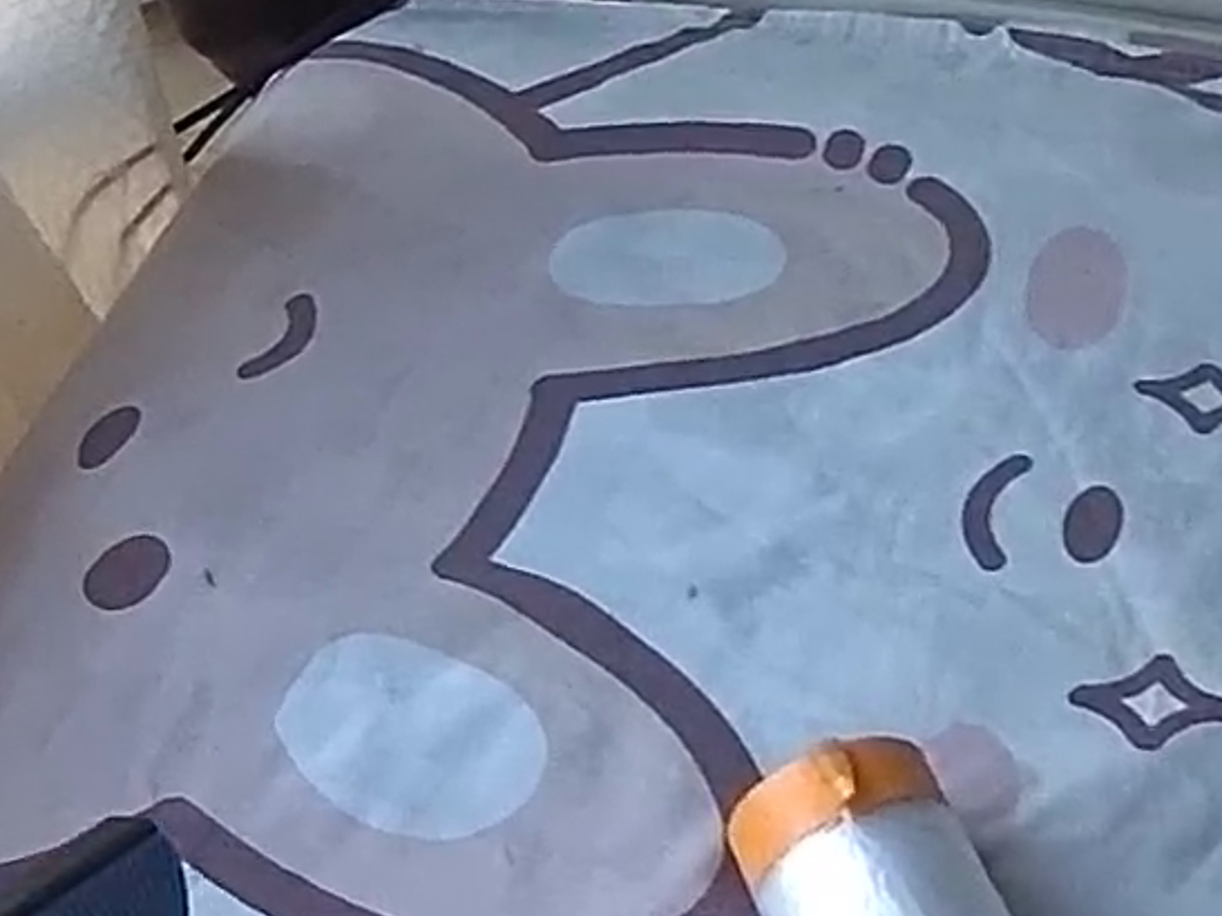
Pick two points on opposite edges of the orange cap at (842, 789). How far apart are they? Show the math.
True size ≈ 4.1 cm
Endpoints: (727, 844), (921, 752)
Size in pixels = √((921 - 727)² + (844 - 752)²) = 215 px
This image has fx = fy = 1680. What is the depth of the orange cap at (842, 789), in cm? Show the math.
Distance from the camera = focal length · true size / size in pixels = 1680 · 4.1 / 215 = 32.0 cm
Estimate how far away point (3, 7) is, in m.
0.460
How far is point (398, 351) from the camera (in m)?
0.449
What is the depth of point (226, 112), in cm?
55.9
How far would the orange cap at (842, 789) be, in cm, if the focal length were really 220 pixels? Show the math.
Distance from the camera = focal length · true size / size in pixels = 220 · 4.1 / 215 = 4.2 cm
